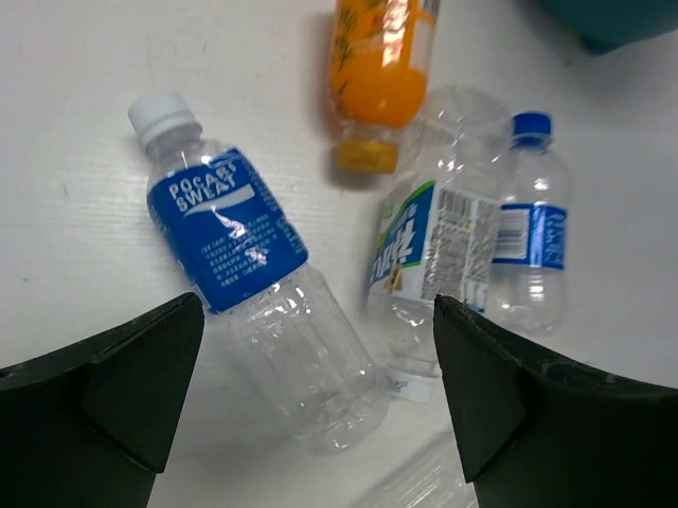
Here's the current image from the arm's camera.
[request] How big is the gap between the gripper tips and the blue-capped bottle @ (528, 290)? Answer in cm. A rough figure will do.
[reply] 19
